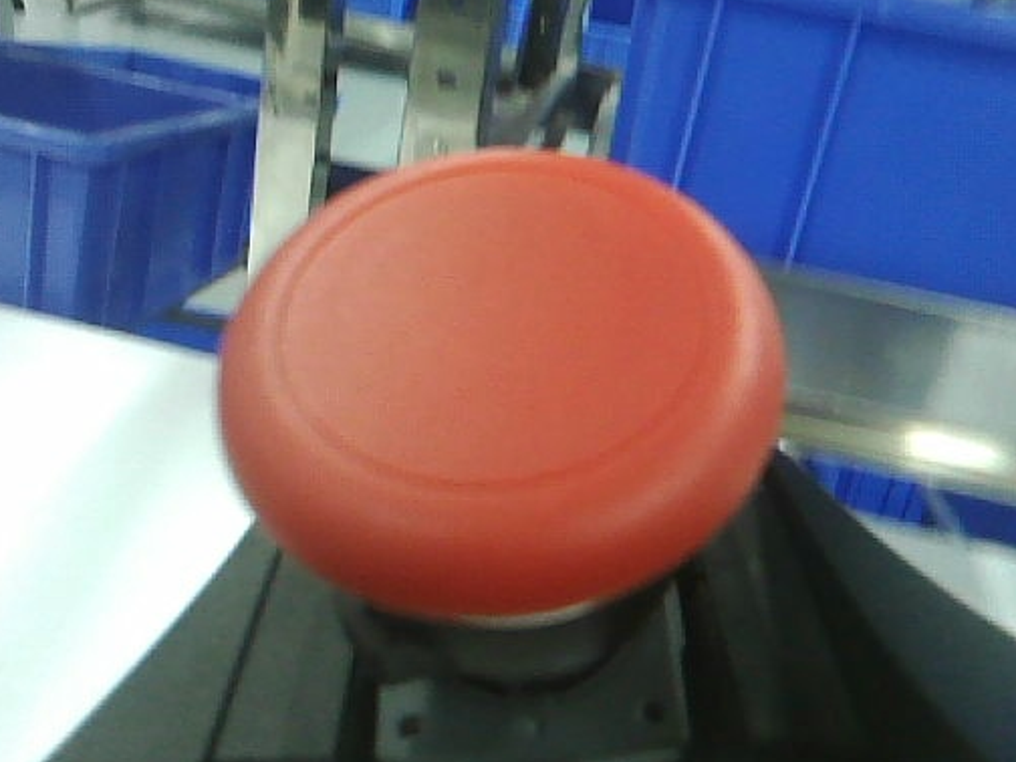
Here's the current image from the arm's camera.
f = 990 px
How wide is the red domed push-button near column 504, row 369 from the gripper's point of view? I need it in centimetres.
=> 4.2 centimetres
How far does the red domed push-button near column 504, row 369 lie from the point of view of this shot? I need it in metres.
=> 0.076 metres
